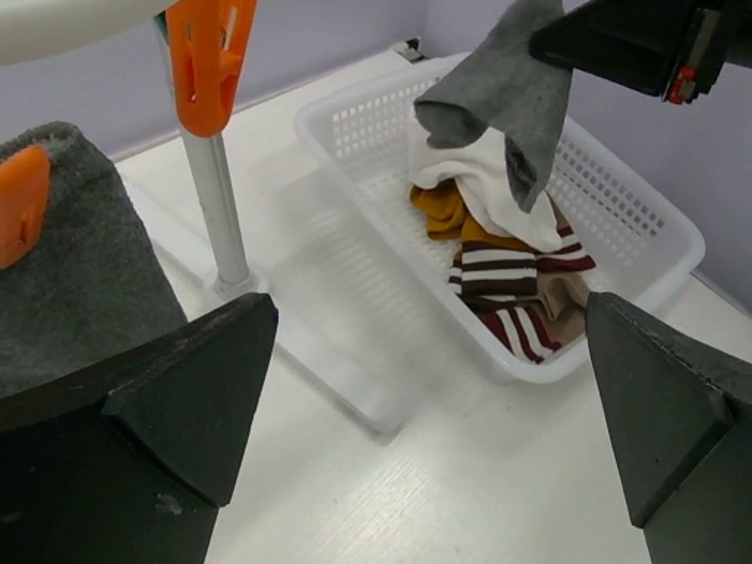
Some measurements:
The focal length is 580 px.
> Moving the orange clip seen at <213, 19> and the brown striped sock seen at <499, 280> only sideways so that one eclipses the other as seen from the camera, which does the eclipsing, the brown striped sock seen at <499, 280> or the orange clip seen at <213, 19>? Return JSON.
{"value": "the orange clip"}
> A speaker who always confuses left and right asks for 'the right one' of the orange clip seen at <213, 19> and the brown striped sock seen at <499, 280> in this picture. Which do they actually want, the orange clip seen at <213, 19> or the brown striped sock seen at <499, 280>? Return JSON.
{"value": "the orange clip"}
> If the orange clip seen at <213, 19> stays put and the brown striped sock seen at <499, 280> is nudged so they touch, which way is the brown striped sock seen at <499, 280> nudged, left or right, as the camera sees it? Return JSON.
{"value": "left"}
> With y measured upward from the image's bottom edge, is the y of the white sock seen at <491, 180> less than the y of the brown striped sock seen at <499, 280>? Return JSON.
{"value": "no"}
